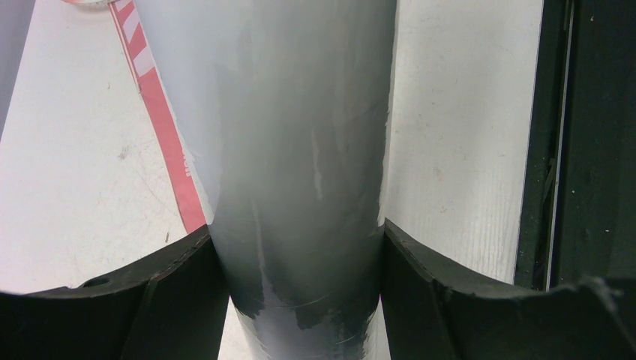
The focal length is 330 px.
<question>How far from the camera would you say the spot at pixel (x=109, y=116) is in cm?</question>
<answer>42.8 centimetres</answer>
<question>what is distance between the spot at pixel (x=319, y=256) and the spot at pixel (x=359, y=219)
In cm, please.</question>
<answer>1.6 centimetres</answer>
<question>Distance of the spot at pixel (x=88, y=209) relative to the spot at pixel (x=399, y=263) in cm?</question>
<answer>45.4 centimetres</answer>
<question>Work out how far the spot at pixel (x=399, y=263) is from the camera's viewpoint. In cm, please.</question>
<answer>9.9 centimetres</answer>
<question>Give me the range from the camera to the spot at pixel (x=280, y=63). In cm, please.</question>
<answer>6.9 centimetres</answer>
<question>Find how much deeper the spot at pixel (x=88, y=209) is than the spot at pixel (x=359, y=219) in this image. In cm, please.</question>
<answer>32.2 centimetres</answer>
